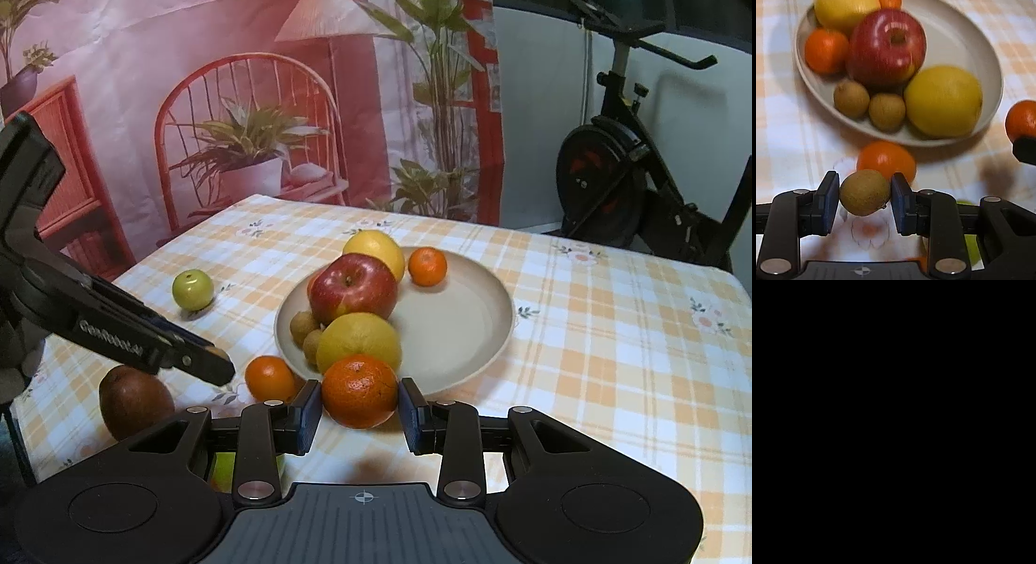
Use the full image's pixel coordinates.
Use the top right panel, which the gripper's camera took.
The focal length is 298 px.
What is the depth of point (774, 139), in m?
0.220
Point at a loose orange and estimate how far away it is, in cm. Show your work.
Position in the image: (888, 159)
Edges: (859, 152), (916, 168)
Apparent size = sqrt((916 - 859)^2 + (168 - 152)^2) = 59 px
Physical size ≈ 4.0 cm
Depth = focal length * physical size / apparent size = 298 * 4.0 / 59 = 20.2 cm
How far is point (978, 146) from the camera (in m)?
0.247
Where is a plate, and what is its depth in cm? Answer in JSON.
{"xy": [964, 38], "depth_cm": 30.6}
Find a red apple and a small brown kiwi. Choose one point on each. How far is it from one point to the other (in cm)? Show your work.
Red apple: at (888, 51), depth ≈ 21.2 cm
Small brown kiwi: at (864, 192), depth ≈ 14.4 cm
Difference in the image plane ≈ 8.4 cm
Depth difference = 21.2 - 14.4 = 6.8 cm
Straight-line distance = sqrt(difference in the image plane^2 + depth difference^2) = sqrt(8.4^2 + 6.8^2) = 10.8 cm
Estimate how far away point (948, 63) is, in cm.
29.0
